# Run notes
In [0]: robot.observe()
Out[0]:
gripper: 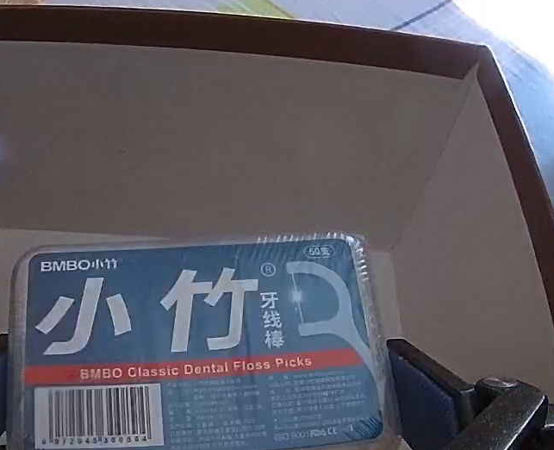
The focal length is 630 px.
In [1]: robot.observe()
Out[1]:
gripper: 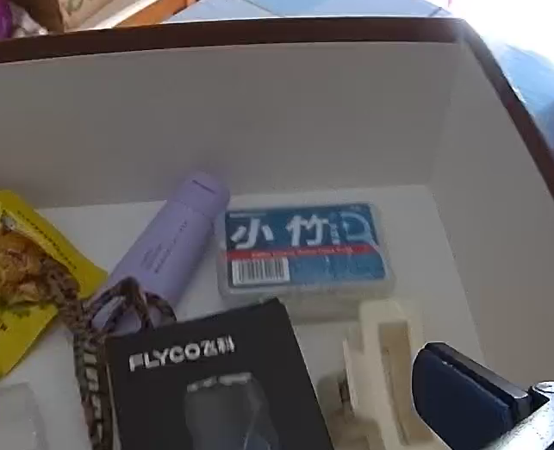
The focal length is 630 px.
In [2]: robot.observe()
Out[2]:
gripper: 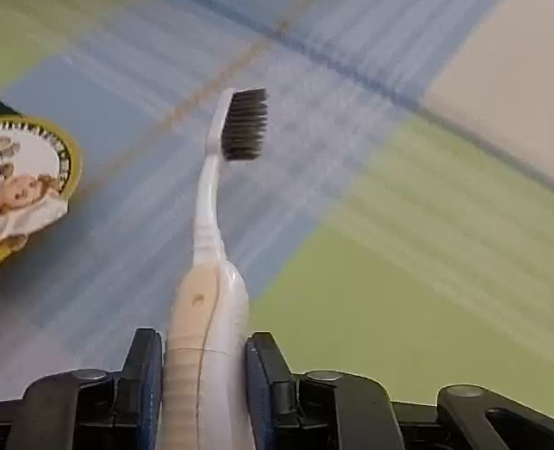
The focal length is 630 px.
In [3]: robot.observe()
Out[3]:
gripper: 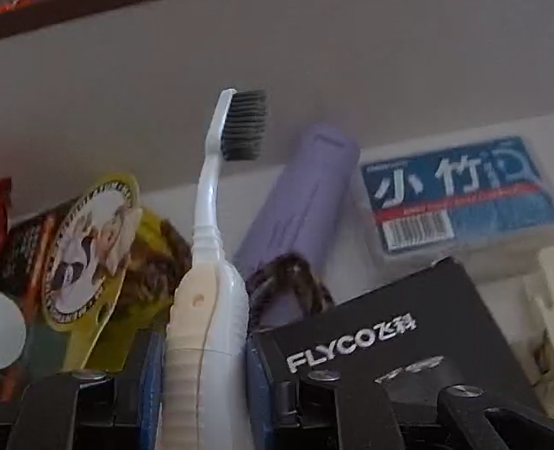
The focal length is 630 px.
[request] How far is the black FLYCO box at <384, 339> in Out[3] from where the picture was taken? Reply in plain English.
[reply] Depth: 206 mm.
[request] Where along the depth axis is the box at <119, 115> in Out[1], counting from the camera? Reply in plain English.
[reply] That's 324 mm.
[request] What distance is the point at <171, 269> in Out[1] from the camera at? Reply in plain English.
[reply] I'd estimate 311 mm.
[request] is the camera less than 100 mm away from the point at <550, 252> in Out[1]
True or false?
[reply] false
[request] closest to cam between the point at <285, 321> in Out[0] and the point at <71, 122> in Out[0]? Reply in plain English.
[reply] The closer one is the point at <285, 321> in Out[0].
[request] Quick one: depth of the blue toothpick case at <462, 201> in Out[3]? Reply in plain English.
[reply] The depth is 255 mm.
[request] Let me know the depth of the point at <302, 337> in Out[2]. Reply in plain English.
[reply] Looks like 208 mm.
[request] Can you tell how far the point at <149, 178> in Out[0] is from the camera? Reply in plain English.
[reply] It's about 238 mm away.
